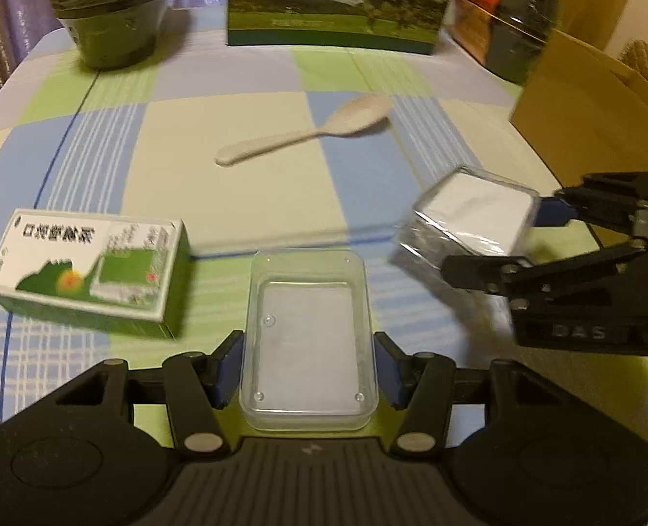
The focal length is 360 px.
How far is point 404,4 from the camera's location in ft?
1.134

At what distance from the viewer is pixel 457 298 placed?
21.4 cm

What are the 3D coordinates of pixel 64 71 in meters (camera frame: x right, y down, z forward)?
(-0.291, -0.215, 0.289)

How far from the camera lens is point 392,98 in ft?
1.087

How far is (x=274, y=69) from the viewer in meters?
0.328

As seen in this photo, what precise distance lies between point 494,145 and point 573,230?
0.375 ft

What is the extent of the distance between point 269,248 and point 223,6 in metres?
0.446

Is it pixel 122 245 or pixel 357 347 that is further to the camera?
pixel 122 245

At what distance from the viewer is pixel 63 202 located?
202 millimetres

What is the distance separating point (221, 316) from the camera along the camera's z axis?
0.183 meters

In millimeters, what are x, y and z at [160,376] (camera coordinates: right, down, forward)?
(-45, 32, 91)

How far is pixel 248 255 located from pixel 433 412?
155 mm

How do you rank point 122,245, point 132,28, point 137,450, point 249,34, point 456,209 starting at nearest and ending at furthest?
point 137,450, point 122,245, point 456,209, point 132,28, point 249,34

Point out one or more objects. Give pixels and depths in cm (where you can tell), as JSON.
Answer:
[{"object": "wrapped white packet", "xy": [473, 219], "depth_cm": 18.4}, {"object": "pale spoon", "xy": [308, 136], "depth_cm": 27.0}, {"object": "table", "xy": [228, 213], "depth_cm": 22.1}, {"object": "green-and-white box", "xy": [88, 272], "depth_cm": 15.0}, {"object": "clear plastic tray", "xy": [308, 337]}, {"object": "checked desk", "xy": [228, 111], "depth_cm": 27.8}]

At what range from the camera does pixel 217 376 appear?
100 millimetres

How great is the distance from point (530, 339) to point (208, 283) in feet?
0.526

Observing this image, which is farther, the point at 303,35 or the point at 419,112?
the point at 303,35

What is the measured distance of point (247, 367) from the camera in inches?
5.00
